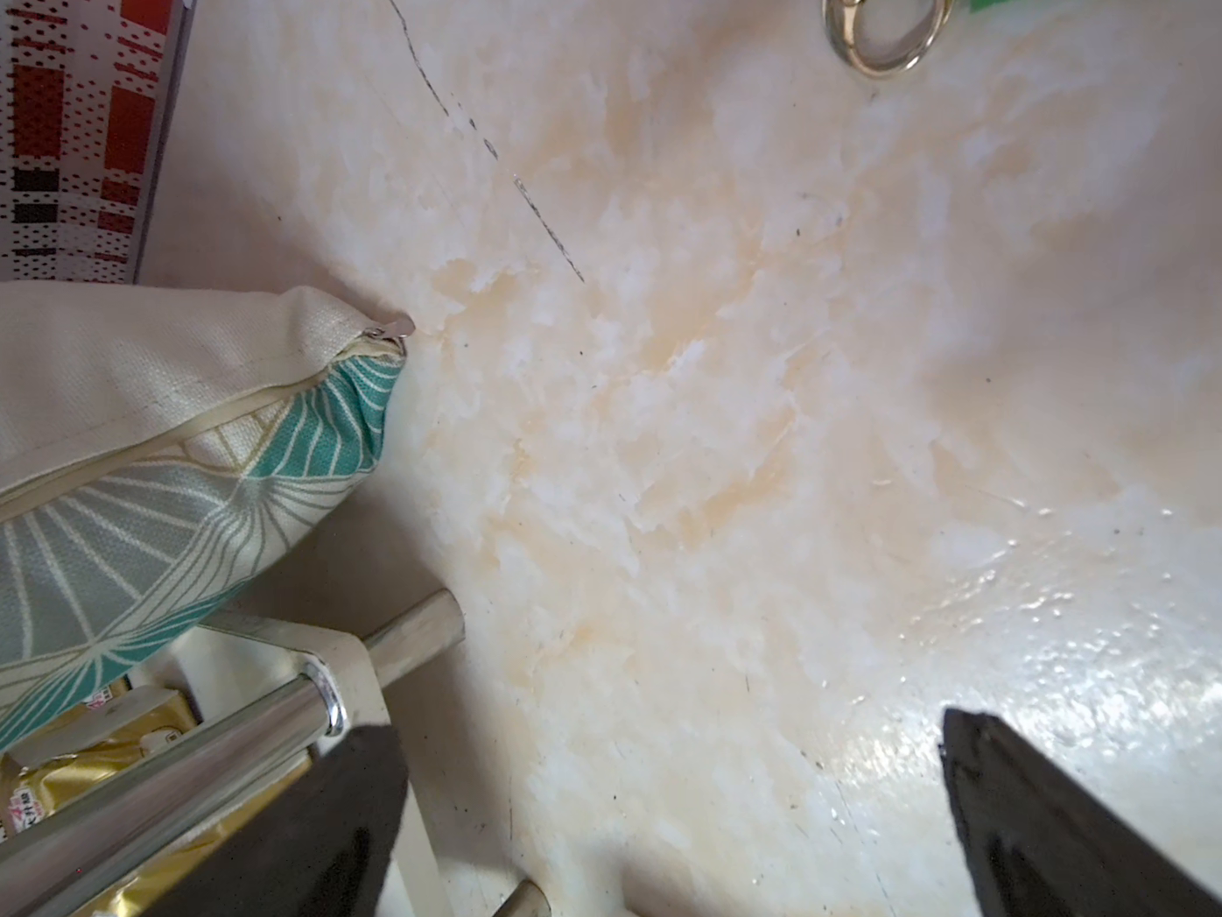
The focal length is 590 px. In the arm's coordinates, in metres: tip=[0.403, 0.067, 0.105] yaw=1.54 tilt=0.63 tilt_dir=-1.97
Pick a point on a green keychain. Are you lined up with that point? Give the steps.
Green keychain: at (886, 17)
Where the gripper would land if lowered straight down: (856, 548)
Gap right in the image ≈ -0.002 m
Gap up in the image ≈ 0.126 m
Image right, in the arm's axes = (cos(yaw), sin(yaw)) = (cos(1.54), sin(1.54)) = (0.031, 1.000)
Image up, in the arm's axes = (-sin(yaw), cos(yaw)) = (-1.000, 0.031)
Move = gap right · image right + gap up · image up = -0.002 · (0.031, 1.000) + 0.126 · (-1.000, 0.031) = (-0.126, 0.002) m
Target = tip + move = (0.403, 0.067) + (-0.126, 0.002) = (0.277, 0.069) m
Length of the move = √((-0.126)² + 0.002²) = 0.126 m
Lined up (within 0.02 m)? 0.126 ≥ 0.02, so no
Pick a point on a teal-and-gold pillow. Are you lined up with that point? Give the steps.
Teal-and-gold pillow: at (51, 462)
Where the gripper would land if lowered straight down: (856, 548)
Gap right in the image ≈ -0.227 m
Gap up in the image ≈ 0.015 m
Image right, in the arm's axes = (cos(yaw), sin(yaw)) = (cos(1.54), sin(1.54)) = (0.031, 1.000)
Image up, in the arm's axes = (-sin(yaw), cos(yaw)) = (-1.000, 0.031)
Move = gap right · image right + gap up · image up = -0.227 · (0.031, 1.000) + 0.015 · (-1.000, 0.031) = (-0.022, -0.227) m
Target = tip + move = (0.403, 0.067) + (-0.022, -0.227) = (0.381, -0.160) m
Length of the move = √((-0.022)² + (-0.227)²) = 0.228 m
Lined up (within 0.02 m)? 0.228 ≥ 0.02, so no
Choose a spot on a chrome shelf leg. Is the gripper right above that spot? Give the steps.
Chrome shelf leg: at (143, 807)
Where the gripper would land if lowered straight down: (856, 548)
Gap right in the image ≈ -0.195 m
Gap up in the image ≈ -0.093 m
Image right, in the arm's axes = (cos(yaw), sin(yaw)) = (cos(1.54), sin(1.54)) = (0.031, 1.000)
Image up, in the arm's axes = (-sin(yaw), cos(yaw)) = (-1.000, 0.031)
Move = gap right · image right + gap up · image up = -0.195 · (0.031, 1.000) + (-0.093) · (-1.000, 0.031) = (0.087, -0.198) m
Target = tip + move = (0.403, 0.067) + (0.087, -0.198) = (0.490, -0.131) m
Length of the move = √(0.087² + (-0.198)²) = 0.216 m
Lined up (within 0.02 m)? 0.216 ≥ 0.02, so no
